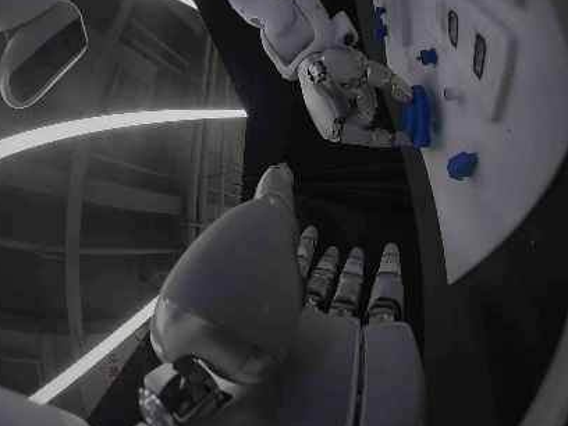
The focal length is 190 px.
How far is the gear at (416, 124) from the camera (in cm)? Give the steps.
True span: about 6.4 cm
Edges: (416, 85), (416, 148)
Span in pixels = 148 - 85 = 63 px
Depth = focal length * true span / span in pixels = 190 * 6.4 / 63 = 19.3 cm
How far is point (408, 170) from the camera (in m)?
0.344
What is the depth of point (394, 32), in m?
0.203
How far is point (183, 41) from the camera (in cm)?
253.4
